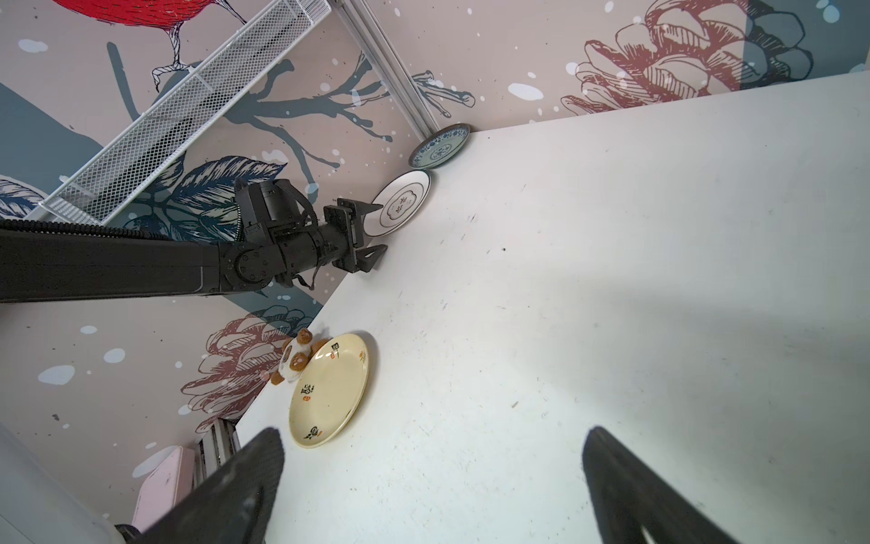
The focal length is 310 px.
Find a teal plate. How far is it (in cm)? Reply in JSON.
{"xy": [440, 146], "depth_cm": 67.7}
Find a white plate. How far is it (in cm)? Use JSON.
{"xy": [404, 207], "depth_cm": 63.4}
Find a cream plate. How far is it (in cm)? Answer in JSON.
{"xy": [330, 395], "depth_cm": 44.3}
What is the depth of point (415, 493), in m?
0.302
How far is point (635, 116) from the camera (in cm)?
42.0
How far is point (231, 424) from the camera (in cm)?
59.6
